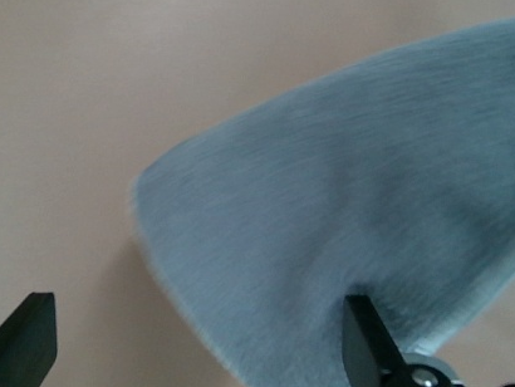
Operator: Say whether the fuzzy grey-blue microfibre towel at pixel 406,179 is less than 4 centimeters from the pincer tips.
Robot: No
